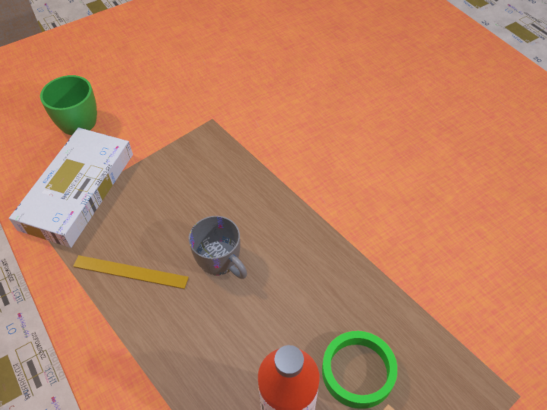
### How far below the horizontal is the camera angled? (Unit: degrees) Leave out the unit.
54

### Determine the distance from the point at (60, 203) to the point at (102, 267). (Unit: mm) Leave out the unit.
125

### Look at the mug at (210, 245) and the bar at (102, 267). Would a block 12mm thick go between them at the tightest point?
yes

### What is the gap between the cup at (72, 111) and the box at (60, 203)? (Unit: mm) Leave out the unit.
10

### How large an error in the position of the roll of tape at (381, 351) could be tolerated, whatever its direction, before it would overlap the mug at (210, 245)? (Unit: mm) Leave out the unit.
149

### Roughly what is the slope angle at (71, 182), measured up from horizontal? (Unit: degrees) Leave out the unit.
0

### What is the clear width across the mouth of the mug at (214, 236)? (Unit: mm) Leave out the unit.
69

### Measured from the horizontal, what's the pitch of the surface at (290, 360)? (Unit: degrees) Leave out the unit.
0

